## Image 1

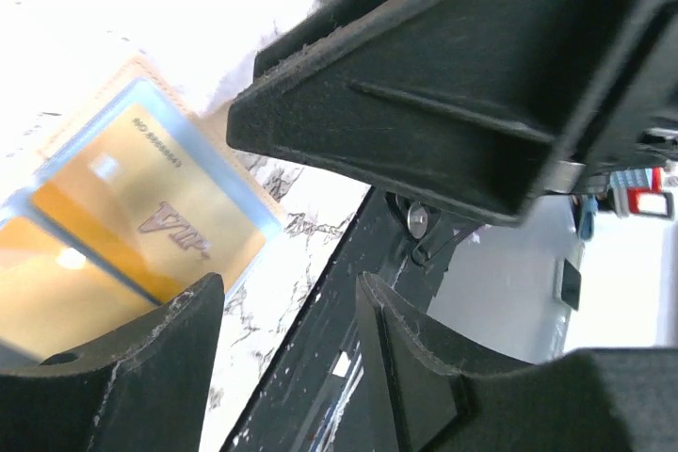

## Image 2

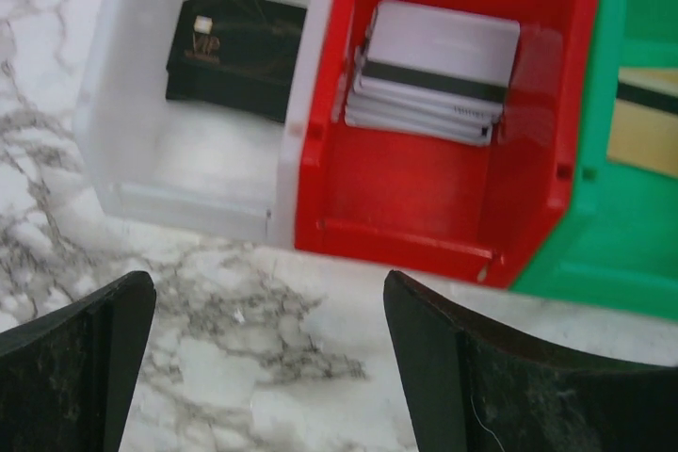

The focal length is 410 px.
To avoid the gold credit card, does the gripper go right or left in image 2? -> left
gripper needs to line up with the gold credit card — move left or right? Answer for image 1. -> left
